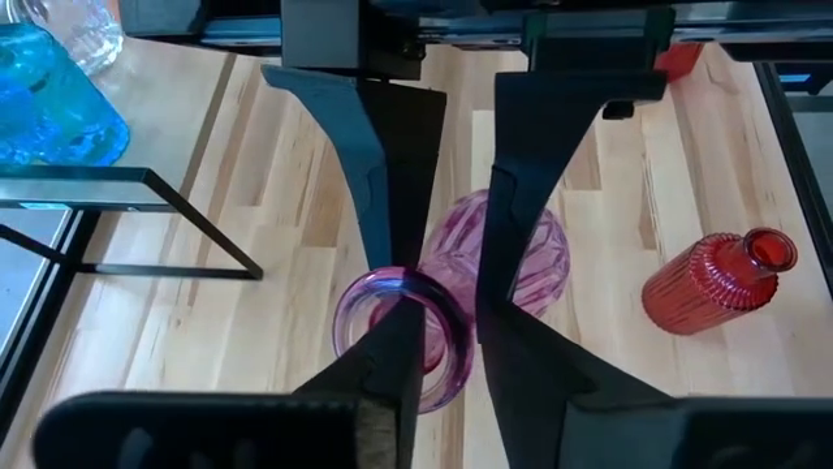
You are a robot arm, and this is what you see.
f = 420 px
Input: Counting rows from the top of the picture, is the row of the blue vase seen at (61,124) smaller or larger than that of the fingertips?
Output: smaller
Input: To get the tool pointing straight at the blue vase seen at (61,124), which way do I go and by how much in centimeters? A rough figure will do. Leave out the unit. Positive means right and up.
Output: [-24, 3]
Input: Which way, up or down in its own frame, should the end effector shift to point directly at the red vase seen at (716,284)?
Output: down
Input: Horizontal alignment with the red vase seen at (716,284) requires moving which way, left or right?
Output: right
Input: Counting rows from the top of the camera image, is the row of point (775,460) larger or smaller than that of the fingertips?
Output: larger
